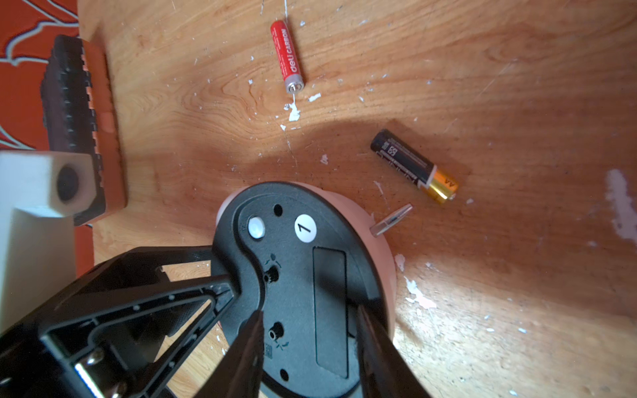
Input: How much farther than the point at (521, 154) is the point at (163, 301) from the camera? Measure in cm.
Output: 2 centimetres
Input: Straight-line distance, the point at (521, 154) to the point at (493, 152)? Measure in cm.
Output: 1 centimetre
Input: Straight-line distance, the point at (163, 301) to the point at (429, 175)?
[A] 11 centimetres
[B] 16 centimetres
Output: B
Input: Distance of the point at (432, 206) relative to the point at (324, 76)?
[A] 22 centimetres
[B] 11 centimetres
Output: B
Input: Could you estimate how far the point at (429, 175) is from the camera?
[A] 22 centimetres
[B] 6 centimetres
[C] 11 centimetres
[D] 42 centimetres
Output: C
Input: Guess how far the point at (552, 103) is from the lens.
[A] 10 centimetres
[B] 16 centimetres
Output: A
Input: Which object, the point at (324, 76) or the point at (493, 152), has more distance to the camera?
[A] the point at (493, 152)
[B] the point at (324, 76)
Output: B
